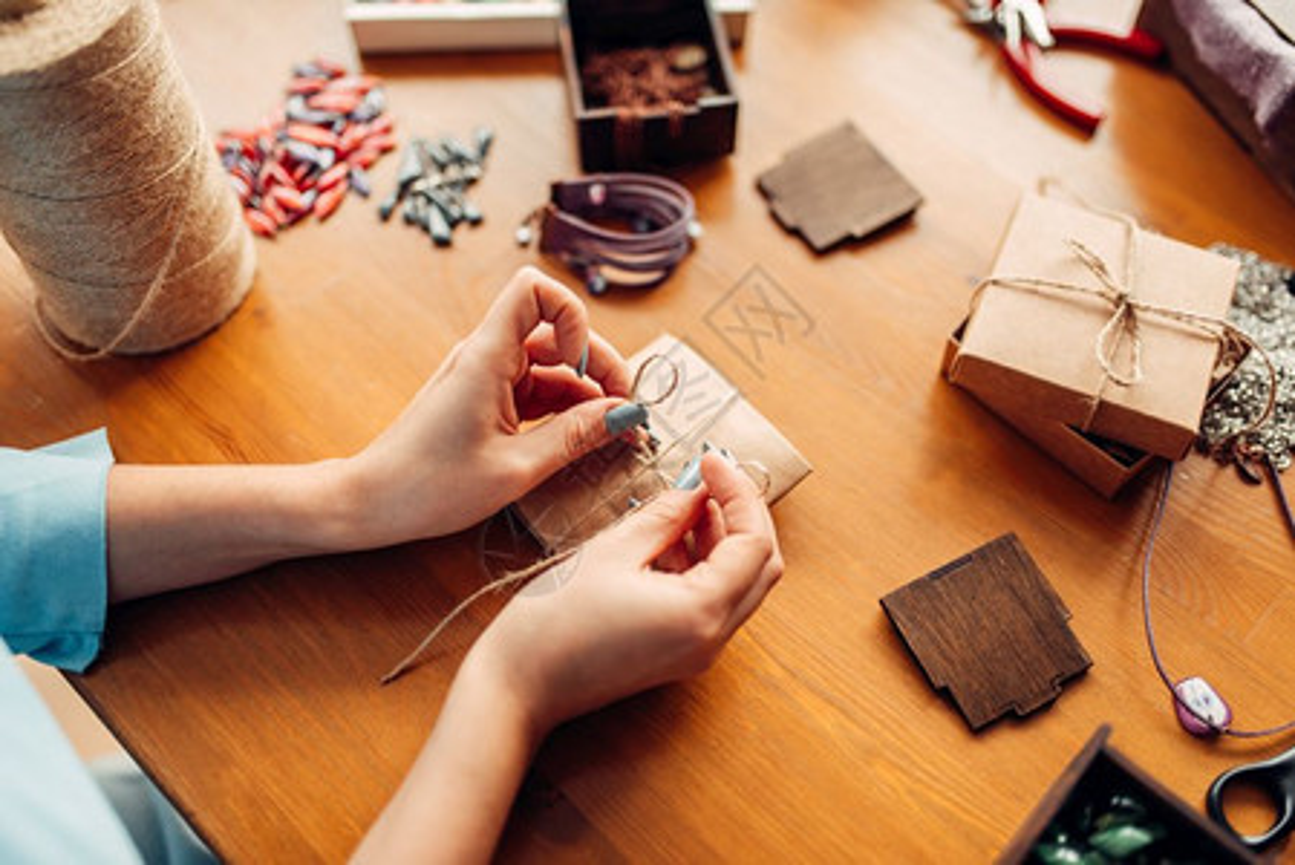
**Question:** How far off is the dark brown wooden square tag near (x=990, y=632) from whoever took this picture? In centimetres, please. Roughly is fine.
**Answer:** It's roughly 57 cm from the lens.

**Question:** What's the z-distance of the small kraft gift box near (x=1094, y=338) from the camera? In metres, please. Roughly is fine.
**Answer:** Looks like 0.59 m.

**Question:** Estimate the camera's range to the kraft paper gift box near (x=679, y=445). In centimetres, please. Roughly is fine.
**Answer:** Maybe 59 cm.

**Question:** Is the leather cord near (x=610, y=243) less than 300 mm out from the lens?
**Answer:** no

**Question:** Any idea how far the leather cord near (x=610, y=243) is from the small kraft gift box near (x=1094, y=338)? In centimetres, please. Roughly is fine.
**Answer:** ~24 cm

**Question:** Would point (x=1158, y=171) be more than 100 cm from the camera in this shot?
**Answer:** no

